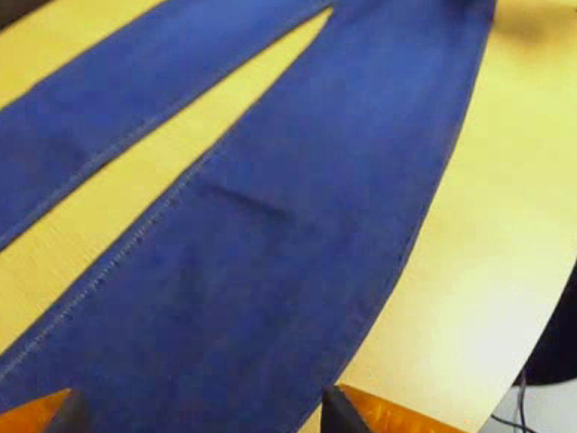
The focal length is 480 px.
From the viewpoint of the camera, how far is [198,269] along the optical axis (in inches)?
12.20

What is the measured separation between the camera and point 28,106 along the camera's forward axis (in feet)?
1.449

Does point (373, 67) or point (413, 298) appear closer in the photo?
point (413, 298)

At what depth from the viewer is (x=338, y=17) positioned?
505 millimetres

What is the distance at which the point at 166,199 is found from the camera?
35.0cm

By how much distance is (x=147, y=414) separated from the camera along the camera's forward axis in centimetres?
24.9

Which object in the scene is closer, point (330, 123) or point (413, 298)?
point (413, 298)

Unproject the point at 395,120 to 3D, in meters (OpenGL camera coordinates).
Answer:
(0.093, 0.090, -0.389)

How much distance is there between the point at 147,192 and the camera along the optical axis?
35.8 cm

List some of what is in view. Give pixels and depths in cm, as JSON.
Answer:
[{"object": "yellow table", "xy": [530, 190], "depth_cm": 33.9}]

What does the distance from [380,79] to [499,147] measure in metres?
0.134

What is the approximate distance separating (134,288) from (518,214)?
0.282 metres

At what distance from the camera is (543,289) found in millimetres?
291

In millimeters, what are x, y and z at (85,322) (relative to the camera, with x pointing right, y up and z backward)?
(-132, -83, -288)

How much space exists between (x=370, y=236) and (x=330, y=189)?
0.172ft

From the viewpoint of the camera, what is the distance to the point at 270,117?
400mm

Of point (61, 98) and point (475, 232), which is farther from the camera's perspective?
point (61, 98)

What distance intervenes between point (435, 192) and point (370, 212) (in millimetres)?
55
